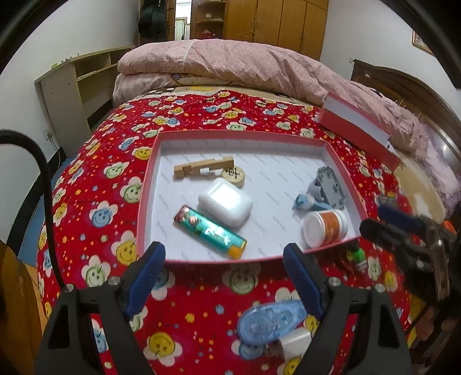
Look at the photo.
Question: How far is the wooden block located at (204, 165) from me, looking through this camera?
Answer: About 21.6 cm.

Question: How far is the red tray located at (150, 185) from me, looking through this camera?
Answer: About 19.3 cm.

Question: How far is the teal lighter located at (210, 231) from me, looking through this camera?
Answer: About 17.6 cm.

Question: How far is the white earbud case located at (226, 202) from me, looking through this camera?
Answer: About 18.6 cm.

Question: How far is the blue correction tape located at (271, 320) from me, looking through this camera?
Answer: About 13.4 cm.

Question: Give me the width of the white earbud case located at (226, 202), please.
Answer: I'd say 5.4 cm.

